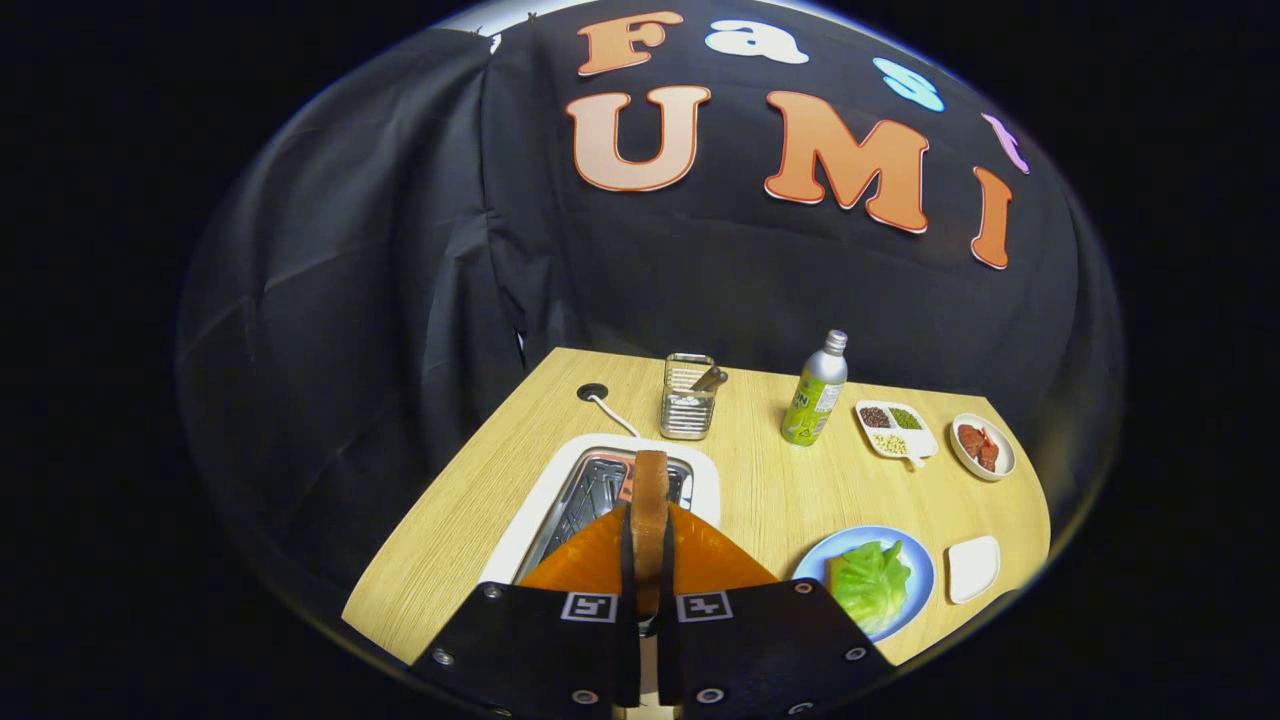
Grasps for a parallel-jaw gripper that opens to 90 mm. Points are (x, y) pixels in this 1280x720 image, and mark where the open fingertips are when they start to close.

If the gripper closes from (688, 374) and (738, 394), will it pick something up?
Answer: Yes

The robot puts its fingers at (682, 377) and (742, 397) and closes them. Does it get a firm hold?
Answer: Yes

